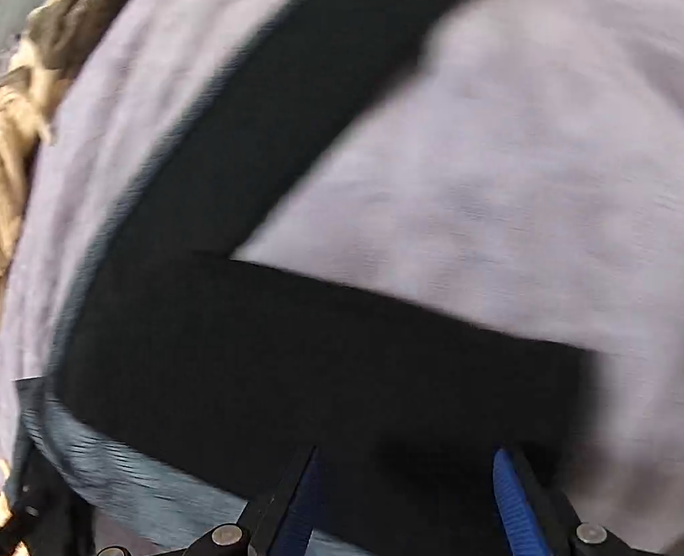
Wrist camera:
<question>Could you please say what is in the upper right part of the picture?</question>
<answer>It is a soft, pale fabric surface that looks like a blanket.</answer>
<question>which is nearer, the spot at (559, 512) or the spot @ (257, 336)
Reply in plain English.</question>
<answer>The spot at (559, 512) is nearer the lens.</answer>
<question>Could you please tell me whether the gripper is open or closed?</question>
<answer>It is open.</answer>
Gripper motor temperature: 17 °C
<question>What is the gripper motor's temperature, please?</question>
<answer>17 °C</answer>
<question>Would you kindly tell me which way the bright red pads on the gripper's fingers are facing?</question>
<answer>The pads on the gripper's fingers are blue, not bright red.</answer>
